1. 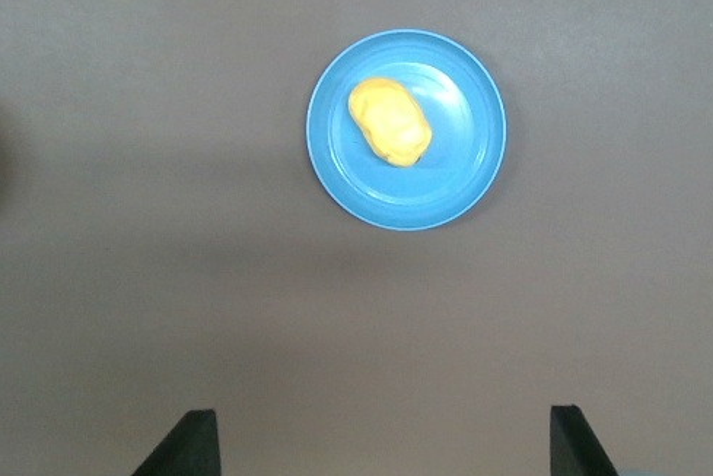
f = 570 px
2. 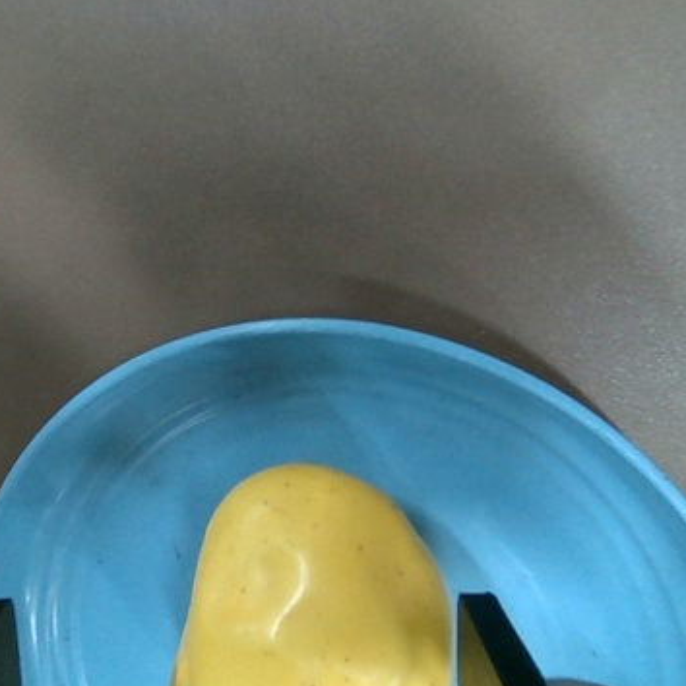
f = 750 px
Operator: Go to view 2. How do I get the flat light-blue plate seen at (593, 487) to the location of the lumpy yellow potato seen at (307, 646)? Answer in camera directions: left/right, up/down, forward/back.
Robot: left: 2.5 inches, down: 1.0 inches, back: 0.9 inches
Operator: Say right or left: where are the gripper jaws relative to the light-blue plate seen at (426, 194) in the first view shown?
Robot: left
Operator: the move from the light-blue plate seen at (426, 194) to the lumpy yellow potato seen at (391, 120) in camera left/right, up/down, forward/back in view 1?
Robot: left: 1.3 inches, up: 2.6 inches, back: 2.4 inches
